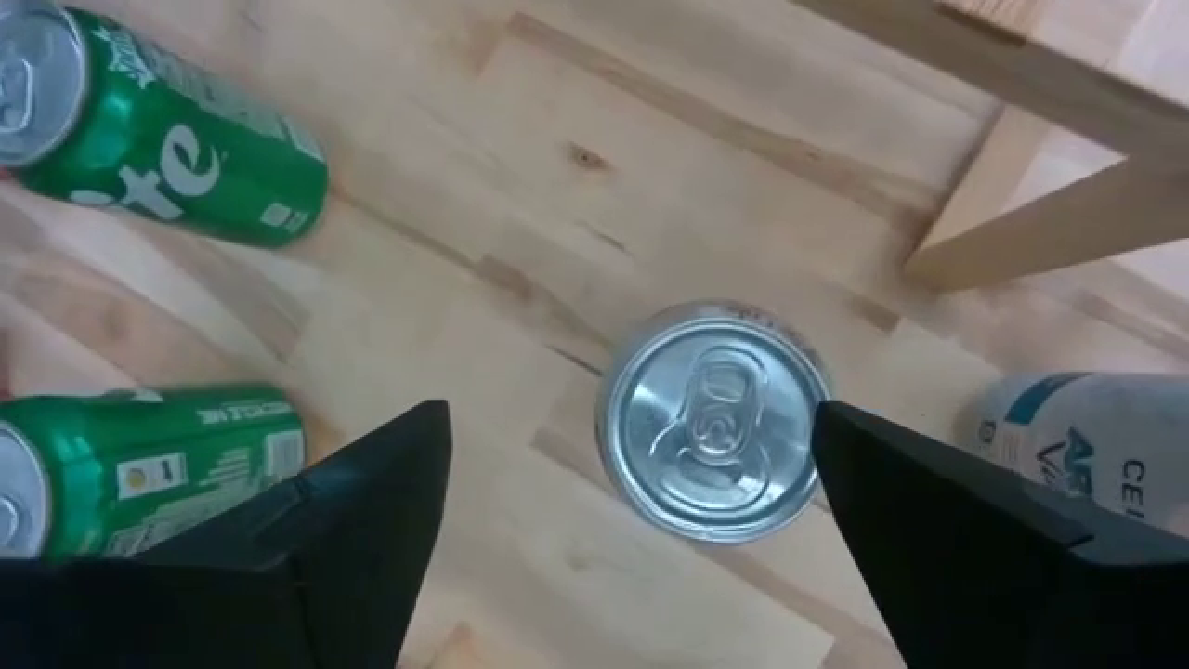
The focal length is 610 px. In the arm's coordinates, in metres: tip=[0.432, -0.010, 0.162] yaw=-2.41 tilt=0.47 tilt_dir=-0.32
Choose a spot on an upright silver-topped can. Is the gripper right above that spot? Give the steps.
Upright silver-topped can: at (716, 426)
Spot straight below the gripper: (674, 413)
Offset right in the image ≈ 0.011 m
Offset up in the image ≈ -0.003 m
Image right, in the arm's axes = (cos(yaw), sin(yaw)) = (cos(-2.41), sin(-2.41)) = (-0.744, -0.668)
Image up, in the arm's axes = (-sin(yaw), cos(yaw)) = (0.668, -0.744)
Move = offset right · image right + offset up · image up = 0.011 · (-0.744, -0.668) + (-0.003) · (0.668, -0.744) = (-0.010, -0.005) m
New position = tip + move = (0.432, -0.010) + (-0.010, -0.005) = (0.422, -0.015) m
Distance to move = √((-0.010)² + (-0.005)²) = 0.011 m
Lined up (within 0.02 m)? 0.011 < 0.02, so yes
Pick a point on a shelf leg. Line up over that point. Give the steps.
Shelf leg: at (1041, 222)
Spot straight below the gripper: (674, 413)
Offset right in the image ≈ 0.094 m
Offset up in the image ≈ 0.050 m
Image right, in the arm's axes = (cos(yaw), sin(yaw)) = (cos(-2.41), sin(-2.41)) = (-0.744, -0.668)
Image up, in the arm's axes = (-sin(yaw), cos(yaw)) = (0.668, -0.744)
Move = offset right · image right + offset up · image up = 0.094 · (-0.744, -0.668) + 0.050 · (0.668, -0.744) = (-0.037, -0.100) m
New position = tip + move = (0.432, -0.010) + (-0.037, -0.100) = (0.395, -0.110) m
Distance to move = √((-0.037)² + (-0.100)²) = 0.107 m
Lined up already (within 0.02 m)? 0.107 ≥ 0.02, so no
